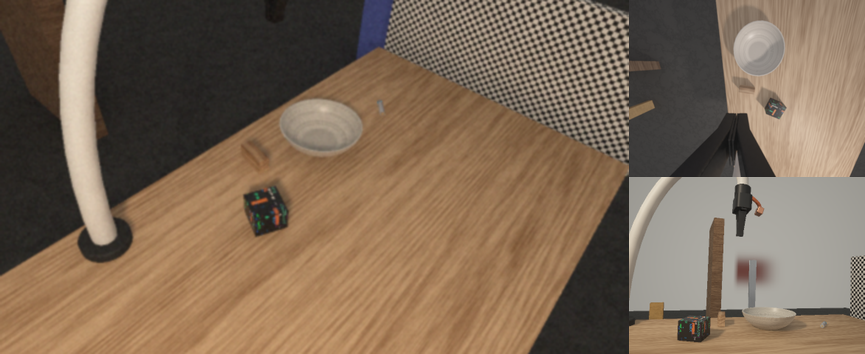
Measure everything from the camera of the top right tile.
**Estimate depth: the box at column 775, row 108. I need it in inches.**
15.0

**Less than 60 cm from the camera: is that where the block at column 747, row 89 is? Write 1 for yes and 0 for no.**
1

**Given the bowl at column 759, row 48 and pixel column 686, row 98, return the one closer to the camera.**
bowl at column 759, row 48

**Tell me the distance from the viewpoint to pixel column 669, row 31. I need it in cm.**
106.7

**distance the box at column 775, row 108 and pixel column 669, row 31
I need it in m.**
1.497

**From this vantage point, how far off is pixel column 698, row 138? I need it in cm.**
152.8

